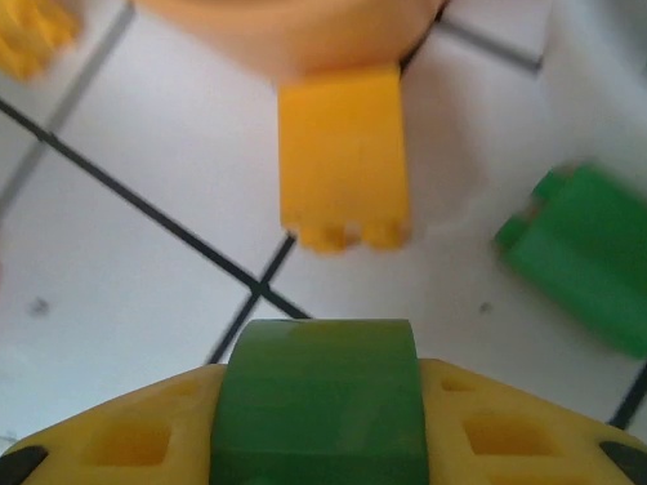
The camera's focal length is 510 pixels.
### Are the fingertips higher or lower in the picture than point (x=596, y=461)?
higher

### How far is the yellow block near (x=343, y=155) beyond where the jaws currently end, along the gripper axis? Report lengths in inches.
~2.0 in

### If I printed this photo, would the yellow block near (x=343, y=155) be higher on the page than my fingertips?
yes

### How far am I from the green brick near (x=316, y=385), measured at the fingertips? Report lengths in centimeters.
~1.8 cm

